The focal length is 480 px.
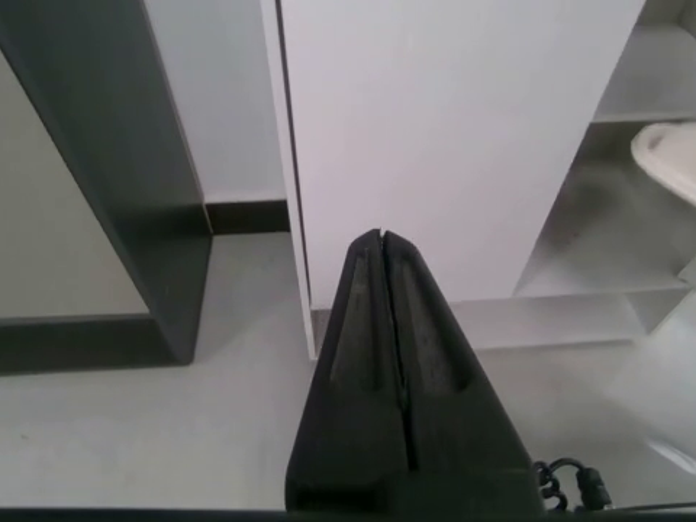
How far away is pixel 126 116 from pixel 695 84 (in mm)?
479

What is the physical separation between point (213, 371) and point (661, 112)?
508mm

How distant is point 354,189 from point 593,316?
1.280 ft

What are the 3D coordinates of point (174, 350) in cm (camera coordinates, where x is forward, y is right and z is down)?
(52.0, -19.1, 9.9)

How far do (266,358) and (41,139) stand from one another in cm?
33.7

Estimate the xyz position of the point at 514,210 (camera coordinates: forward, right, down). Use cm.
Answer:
(38.8, 13.5, -4.0)

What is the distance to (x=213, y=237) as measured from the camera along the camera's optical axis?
26.41 inches

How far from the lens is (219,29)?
0.474 meters

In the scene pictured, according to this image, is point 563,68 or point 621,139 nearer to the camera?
point 563,68

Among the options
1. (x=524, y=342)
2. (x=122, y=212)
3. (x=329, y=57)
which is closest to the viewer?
(x=329, y=57)

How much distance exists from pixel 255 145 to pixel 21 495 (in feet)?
1.491

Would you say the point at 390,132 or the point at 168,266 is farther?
the point at 168,266

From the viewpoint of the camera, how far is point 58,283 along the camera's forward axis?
0.429m

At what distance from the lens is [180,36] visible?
478mm

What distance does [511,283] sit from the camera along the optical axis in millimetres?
458

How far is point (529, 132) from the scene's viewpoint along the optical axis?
332 millimetres

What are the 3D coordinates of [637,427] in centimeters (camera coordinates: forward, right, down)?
(53.3, 32.7, 18.8)

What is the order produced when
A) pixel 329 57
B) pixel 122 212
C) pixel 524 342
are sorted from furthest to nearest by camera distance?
1. pixel 524 342
2. pixel 122 212
3. pixel 329 57

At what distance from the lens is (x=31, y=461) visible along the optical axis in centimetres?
50.0

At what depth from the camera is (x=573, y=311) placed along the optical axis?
23.18 inches

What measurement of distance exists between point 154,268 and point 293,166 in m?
0.203

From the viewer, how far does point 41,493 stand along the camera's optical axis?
48.3cm

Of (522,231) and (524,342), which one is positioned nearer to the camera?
(522,231)
